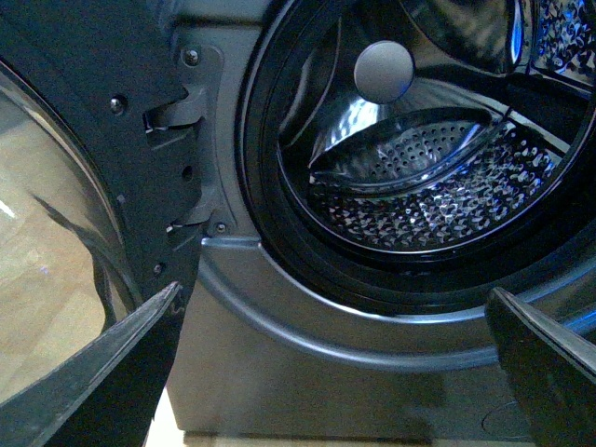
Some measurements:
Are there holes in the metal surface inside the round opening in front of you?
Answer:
Yes, the metal surface inside the opening is dotted with holes.
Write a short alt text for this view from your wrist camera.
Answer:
A robot gripper in front of an open front-loading washing machine with an empty-looking metal drum.
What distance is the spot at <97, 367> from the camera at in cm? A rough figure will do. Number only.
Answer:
7
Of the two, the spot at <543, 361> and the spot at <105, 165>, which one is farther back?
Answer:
spot at <105, 165>
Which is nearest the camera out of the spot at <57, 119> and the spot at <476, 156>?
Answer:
spot at <57, 119>
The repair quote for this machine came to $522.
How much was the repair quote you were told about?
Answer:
The repair quote was $522.
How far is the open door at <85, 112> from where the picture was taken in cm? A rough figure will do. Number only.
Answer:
19
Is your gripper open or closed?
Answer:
Your gripper is open, with its two fingers wide apart.
